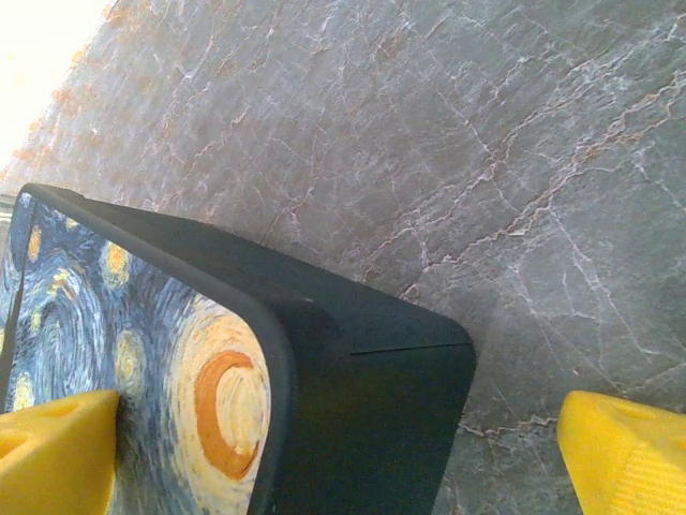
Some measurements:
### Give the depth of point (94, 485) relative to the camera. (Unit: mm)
Somewhere near 79 mm.

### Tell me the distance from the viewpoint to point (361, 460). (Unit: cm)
I'd estimate 7.5 cm.

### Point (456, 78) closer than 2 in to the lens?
No

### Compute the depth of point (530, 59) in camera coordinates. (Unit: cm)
Around 11.9 cm.

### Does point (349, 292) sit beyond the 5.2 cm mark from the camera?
Yes

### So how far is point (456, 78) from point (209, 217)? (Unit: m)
Around 0.137 m.

